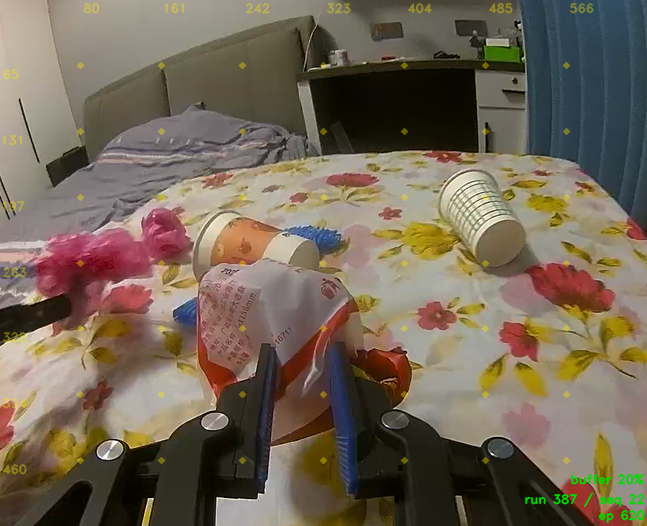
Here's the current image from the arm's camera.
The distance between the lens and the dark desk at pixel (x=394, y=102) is 56.4 in.
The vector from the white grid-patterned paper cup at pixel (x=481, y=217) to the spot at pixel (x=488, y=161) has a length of 12.5 in.
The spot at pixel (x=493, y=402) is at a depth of 6.9 in.
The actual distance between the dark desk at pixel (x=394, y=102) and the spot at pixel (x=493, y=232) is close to 54.3 in.
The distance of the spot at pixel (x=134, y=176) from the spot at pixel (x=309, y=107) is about 34.2 in.
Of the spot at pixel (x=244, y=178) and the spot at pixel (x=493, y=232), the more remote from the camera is the spot at pixel (x=244, y=178).
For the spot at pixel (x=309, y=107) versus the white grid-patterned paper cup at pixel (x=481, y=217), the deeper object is the spot at pixel (x=309, y=107).
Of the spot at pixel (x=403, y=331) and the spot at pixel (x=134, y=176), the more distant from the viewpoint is the spot at pixel (x=134, y=176).
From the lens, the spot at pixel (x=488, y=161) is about 20.3 in away.
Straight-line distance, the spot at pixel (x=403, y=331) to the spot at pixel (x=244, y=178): 18.8 in.
